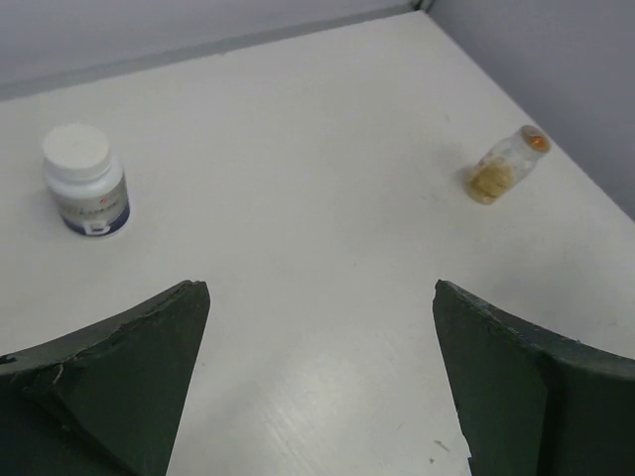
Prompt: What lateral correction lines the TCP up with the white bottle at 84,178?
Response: left by 0.156 m

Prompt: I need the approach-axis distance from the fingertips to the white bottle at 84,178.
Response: roughly 0.112 m

